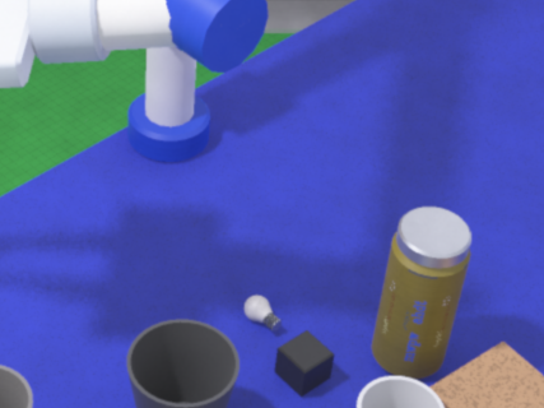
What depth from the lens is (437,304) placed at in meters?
1.03

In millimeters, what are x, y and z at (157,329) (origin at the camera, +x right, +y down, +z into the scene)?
(-89, 98, 1008)

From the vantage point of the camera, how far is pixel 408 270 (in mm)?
1018

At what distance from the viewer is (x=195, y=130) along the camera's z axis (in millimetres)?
1265

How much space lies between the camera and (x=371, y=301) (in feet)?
3.82

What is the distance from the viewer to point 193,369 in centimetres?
103.8

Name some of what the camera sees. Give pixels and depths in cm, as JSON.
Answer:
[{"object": "cup", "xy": [181, 378], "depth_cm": 104.5}, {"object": "jar", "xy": [421, 292], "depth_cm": 102.5}]

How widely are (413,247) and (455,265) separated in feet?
0.12

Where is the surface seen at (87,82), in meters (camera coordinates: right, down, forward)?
(-0.346, -0.228, 2.402)

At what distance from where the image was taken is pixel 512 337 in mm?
1148

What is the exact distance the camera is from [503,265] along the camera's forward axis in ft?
3.98

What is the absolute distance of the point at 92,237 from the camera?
3.915 feet

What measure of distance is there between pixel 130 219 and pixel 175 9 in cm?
38.0

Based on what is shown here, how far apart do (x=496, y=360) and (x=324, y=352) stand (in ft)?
0.46
